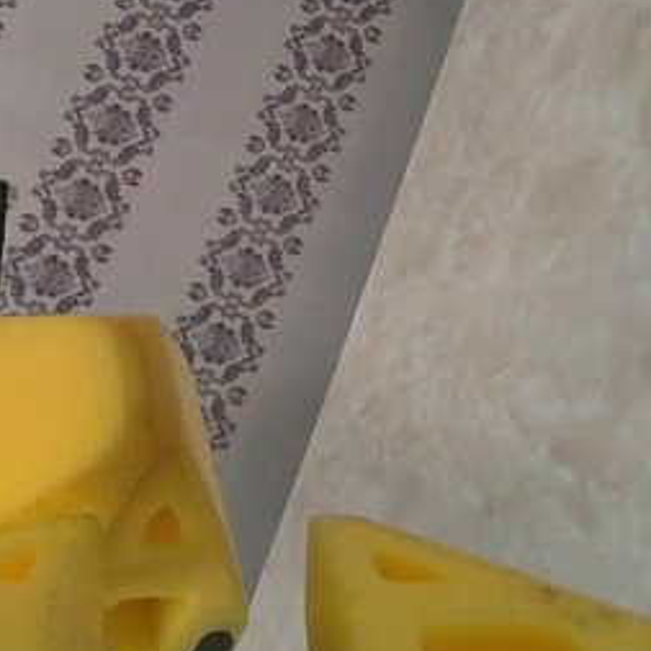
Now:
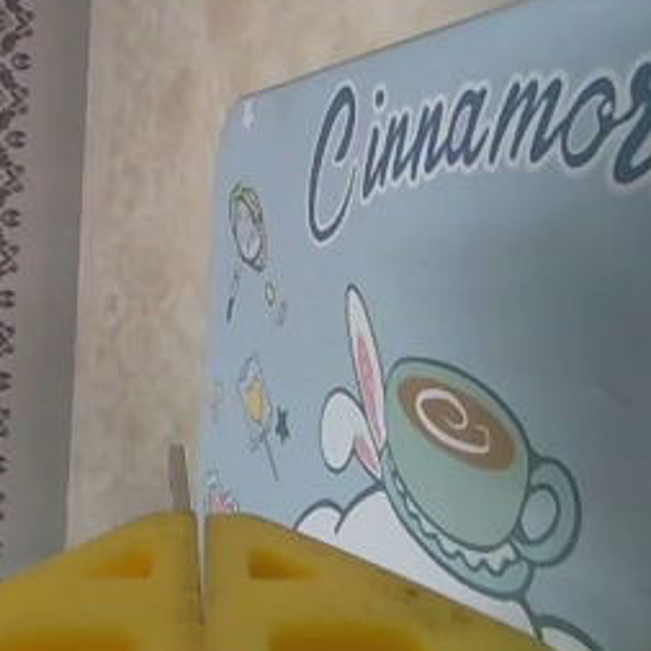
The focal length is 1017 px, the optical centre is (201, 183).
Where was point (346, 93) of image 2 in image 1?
out of view
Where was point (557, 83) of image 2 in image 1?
out of view
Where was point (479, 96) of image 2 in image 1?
out of view
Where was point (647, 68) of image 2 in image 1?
out of view
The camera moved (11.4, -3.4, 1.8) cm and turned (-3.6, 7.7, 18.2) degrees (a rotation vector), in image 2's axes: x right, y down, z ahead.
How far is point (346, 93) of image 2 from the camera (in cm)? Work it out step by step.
In image 1: out of view, so can't triangulate
Depth by eye: about 15.2 cm
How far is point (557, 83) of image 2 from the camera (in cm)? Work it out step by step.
In image 1: out of view, so can't triangulate
Depth by eye: about 10.9 cm
